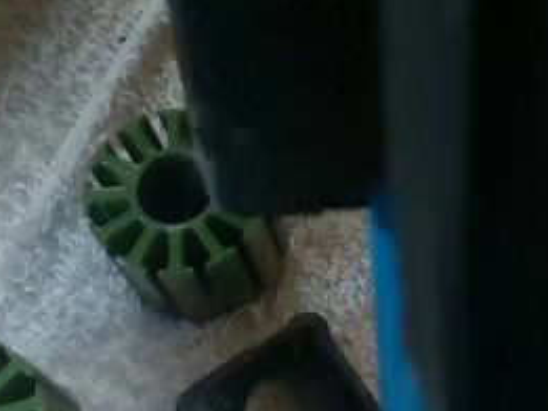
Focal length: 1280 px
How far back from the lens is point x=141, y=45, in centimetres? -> Maybe 34.4 centimetres.
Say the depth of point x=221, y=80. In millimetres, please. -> Roughly 69 millimetres.
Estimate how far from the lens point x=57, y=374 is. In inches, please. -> I'd estimate 12.4 inches.
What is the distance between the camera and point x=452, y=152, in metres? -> Somewhere near 0.053 metres.
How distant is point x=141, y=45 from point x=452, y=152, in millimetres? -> 297 millimetres
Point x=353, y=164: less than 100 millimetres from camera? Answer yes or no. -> yes
